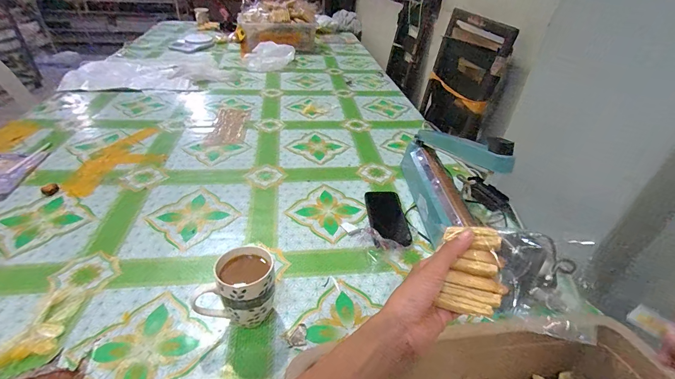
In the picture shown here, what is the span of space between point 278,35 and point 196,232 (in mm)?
1292

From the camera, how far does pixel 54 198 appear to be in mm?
706

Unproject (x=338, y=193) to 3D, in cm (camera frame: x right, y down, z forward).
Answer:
(0.3, 1.0, 78.0)

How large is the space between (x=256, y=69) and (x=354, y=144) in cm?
76.8

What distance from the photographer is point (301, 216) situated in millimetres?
712

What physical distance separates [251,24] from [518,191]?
1543 millimetres

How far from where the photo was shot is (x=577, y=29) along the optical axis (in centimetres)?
58.1

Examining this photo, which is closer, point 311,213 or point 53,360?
point 53,360

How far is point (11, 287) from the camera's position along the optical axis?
1.740 feet

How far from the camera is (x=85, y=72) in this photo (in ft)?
4.33

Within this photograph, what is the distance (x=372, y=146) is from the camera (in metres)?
0.97

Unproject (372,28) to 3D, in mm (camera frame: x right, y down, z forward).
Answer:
(255, -1160, 2315)

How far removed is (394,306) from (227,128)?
0.91 m

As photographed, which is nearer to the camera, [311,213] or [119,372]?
[119,372]

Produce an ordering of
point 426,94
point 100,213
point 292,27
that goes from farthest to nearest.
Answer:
1. point 292,27
2. point 426,94
3. point 100,213

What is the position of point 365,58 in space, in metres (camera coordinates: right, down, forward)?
(0.157, -0.734, 1.804)

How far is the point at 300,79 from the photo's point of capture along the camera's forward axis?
57.09 inches

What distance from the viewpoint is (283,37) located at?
1640mm

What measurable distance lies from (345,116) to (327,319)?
2.649ft

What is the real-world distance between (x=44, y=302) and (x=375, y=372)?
0.54 metres

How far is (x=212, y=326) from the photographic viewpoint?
477 millimetres

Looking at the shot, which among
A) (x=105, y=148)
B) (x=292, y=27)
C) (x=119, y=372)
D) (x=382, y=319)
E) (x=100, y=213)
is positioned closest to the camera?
(x=382, y=319)

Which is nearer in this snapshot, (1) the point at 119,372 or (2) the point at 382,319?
(2) the point at 382,319
